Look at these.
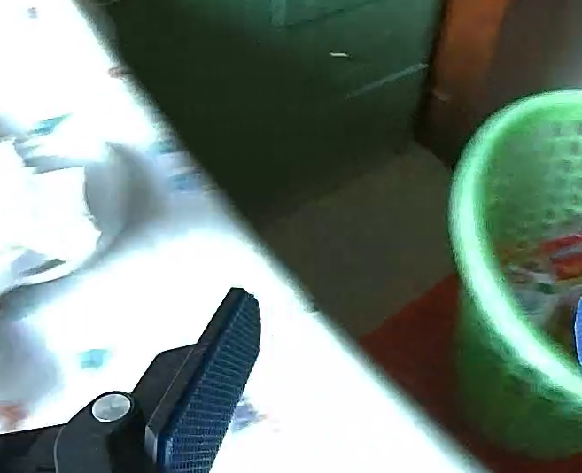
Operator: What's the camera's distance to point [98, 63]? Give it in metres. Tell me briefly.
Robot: The photo places point [98, 63] at a depth of 0.369 m.
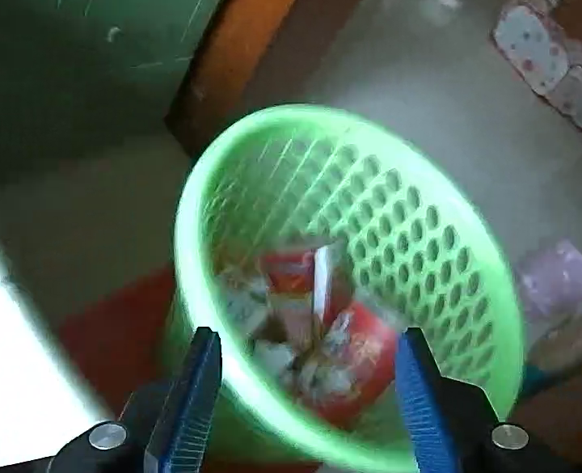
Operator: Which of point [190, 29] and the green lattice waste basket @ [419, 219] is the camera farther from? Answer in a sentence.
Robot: Seen from the camera, of point [190, 29] and the green lattice waste basket @ [419, 219] the further one is point [190, 29].
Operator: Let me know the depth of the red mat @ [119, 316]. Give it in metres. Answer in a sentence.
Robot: The range from the camera to the red mat @ [119, 316] is 0.468 m.
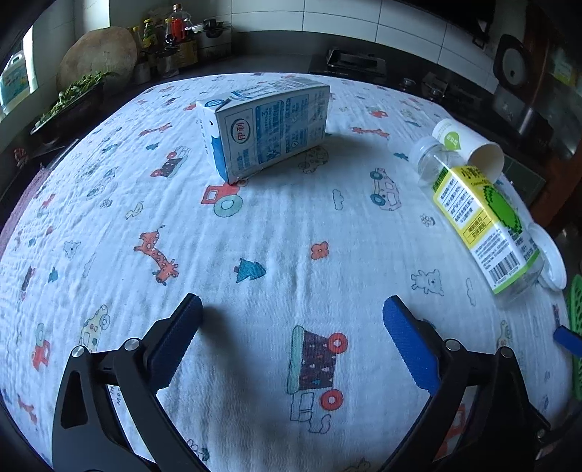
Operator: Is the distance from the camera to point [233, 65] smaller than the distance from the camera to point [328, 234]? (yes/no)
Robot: no
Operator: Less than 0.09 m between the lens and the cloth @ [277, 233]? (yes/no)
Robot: no
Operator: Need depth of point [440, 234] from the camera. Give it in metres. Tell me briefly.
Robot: The z-distance from the camera to point [440, 234] is 0.153 m.
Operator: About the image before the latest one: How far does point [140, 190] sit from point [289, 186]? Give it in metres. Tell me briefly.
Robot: The estimated distance from point [140, 190] to point [289, 186] is 0.854 m.
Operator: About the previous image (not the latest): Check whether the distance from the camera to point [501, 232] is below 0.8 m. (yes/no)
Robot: no
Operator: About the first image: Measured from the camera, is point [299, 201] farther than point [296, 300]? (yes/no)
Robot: yes
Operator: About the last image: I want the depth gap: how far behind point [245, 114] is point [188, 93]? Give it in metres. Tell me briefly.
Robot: The extra depth of point [188, 93] over point [245, 114] is 0.206 m.
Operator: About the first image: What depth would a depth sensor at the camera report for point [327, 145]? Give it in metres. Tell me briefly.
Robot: The depth of point [327, 145] is 1.146 m.
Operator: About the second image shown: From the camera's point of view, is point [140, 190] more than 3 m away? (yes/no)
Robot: no
